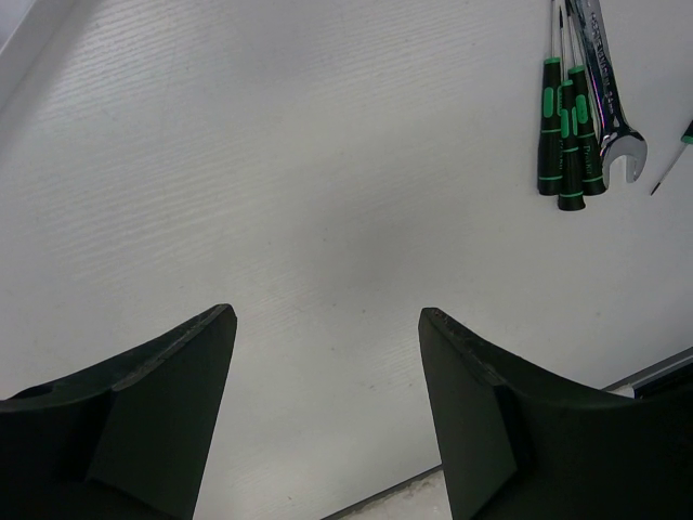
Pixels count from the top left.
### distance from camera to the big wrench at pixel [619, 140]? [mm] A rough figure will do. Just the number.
330

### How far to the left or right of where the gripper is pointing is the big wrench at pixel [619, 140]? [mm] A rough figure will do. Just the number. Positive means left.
-223

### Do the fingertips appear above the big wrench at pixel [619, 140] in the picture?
no

